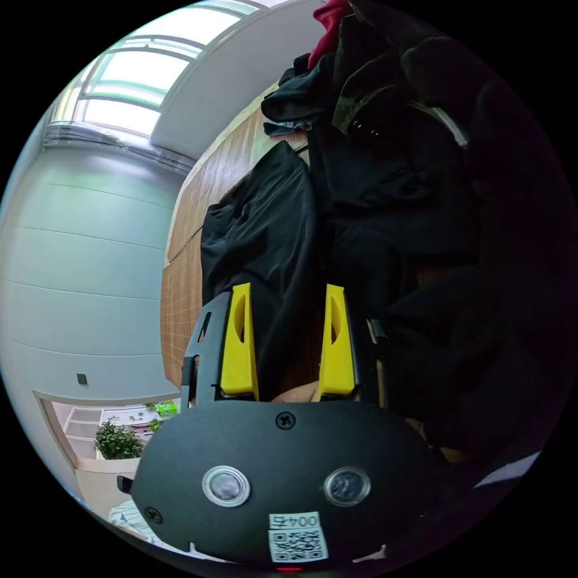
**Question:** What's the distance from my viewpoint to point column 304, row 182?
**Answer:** 23.5cm

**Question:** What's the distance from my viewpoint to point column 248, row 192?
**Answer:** 35.6cm

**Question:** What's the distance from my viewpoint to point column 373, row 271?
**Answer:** 16.5cm

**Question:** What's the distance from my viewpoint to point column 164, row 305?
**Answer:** 77.4cm

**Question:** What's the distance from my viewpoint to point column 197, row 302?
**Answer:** 48.0cm

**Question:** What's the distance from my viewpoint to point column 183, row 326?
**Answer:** 54.8cm

